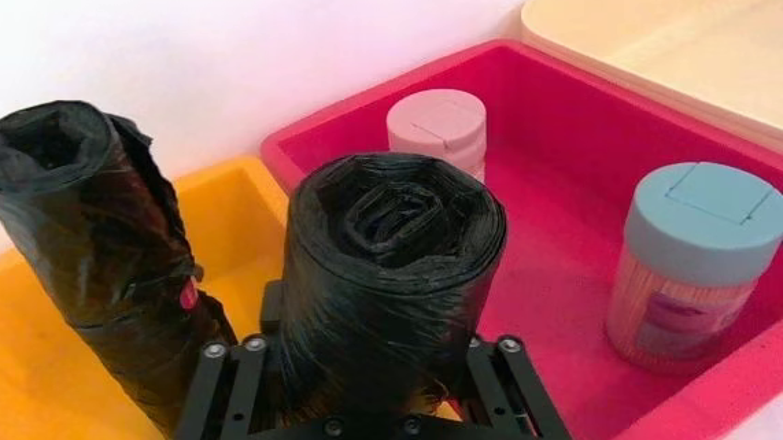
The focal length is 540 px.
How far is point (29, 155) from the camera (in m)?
0.156
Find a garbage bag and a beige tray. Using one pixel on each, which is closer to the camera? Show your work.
Garbage bag: pixel (71, 181), depth ≈ 14.2 cm
Beige tray: pixel (678, 19), depth ≈ 47.4 cm
Depths: 14.2 < 47.4
Answer: garbage bag
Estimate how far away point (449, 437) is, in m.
0.116
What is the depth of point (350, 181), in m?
0.126
